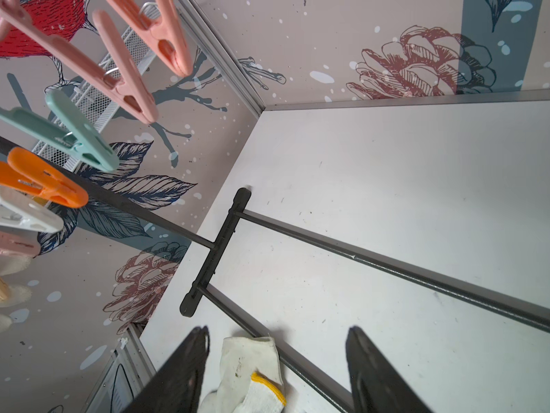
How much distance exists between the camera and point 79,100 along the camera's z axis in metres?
0.452

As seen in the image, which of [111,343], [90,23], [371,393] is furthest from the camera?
[111,343]

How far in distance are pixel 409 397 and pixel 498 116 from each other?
0.477 meters

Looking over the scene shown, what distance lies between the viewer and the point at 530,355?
25.2 cm

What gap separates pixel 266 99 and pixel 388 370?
30.97 inches

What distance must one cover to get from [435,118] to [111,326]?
0.886m

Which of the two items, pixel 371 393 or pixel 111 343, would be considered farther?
pixel 111 343

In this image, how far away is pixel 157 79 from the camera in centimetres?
57.7

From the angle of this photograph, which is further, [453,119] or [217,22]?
[217,22]

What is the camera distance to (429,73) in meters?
0.443

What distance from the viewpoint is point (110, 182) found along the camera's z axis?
55.6 centimetres

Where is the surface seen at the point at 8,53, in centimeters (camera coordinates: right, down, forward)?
(-47.4, -25.3, 40.5)

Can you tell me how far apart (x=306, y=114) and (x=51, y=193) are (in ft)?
1.865

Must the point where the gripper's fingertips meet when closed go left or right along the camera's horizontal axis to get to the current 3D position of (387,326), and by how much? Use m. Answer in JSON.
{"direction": "right", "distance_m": 0.160}

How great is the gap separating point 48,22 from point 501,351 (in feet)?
2.784

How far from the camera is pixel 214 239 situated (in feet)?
2.011

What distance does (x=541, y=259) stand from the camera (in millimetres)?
277

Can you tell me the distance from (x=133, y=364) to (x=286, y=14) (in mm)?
844

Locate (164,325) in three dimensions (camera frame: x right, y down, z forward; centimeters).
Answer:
(-27.7, 27.7, 58.2)

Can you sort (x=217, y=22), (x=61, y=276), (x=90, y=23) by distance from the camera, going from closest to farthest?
(x=90, y=23) < (x=61, y=276) < (x=217, y=22)

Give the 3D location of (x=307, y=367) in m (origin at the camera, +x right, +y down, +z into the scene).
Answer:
(0.051, 0.236, 0.367)

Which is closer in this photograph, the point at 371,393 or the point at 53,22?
the point at 371,393

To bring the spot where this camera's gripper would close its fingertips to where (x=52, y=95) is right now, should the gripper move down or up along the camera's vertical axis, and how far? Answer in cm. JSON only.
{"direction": "up", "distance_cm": 11.7}

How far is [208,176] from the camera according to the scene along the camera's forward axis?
2.413 feet

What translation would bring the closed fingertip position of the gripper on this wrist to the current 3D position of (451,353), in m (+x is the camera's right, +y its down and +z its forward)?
(0.216, 0.118, 0.191)

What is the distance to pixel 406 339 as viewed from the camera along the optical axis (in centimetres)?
31.5

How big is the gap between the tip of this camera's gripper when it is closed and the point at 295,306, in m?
0.346
